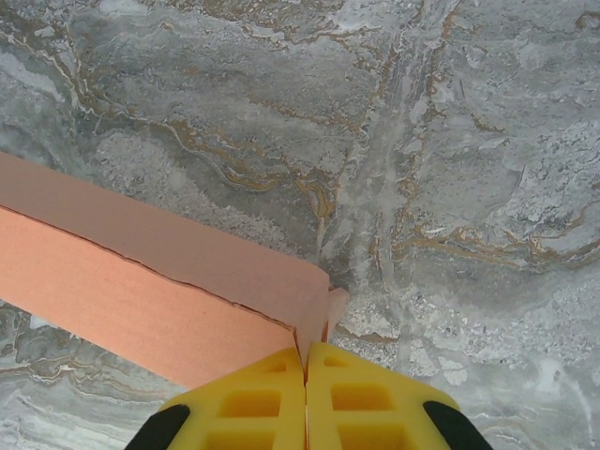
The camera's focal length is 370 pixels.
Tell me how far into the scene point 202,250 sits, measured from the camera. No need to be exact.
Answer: About 5 in
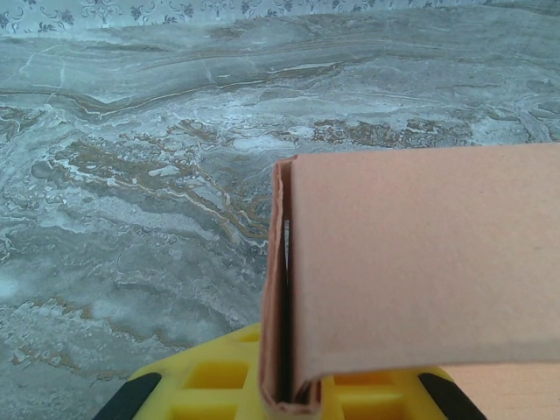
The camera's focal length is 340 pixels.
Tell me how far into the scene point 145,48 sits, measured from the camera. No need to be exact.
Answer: About 12 in
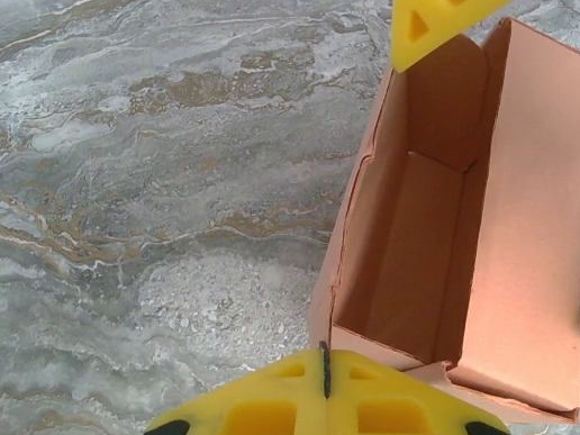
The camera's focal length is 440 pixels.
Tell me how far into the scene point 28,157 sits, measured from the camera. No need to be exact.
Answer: About 9 in
